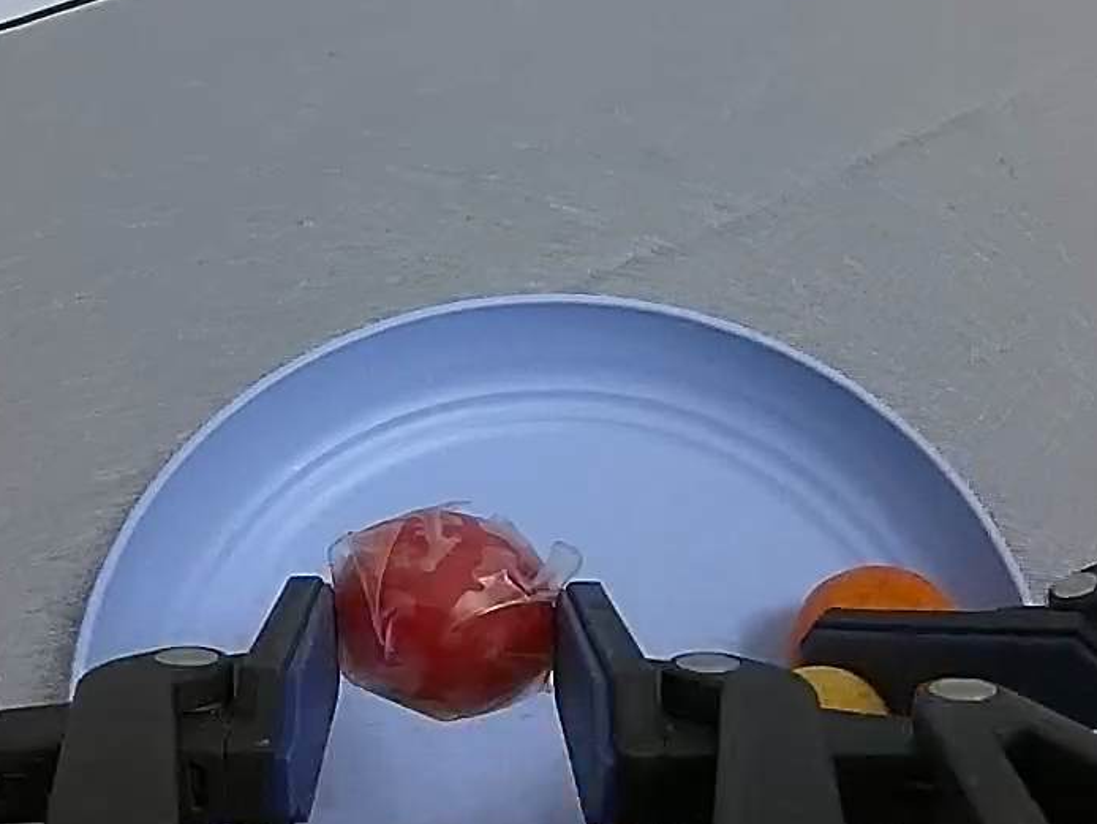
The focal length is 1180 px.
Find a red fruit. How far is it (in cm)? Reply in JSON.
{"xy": [448, 611], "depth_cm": 14.5}
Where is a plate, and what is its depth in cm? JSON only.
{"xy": [710, 468], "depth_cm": 27.7}
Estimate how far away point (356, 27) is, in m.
0.41
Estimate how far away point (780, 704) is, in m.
0.10
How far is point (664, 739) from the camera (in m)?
0.10
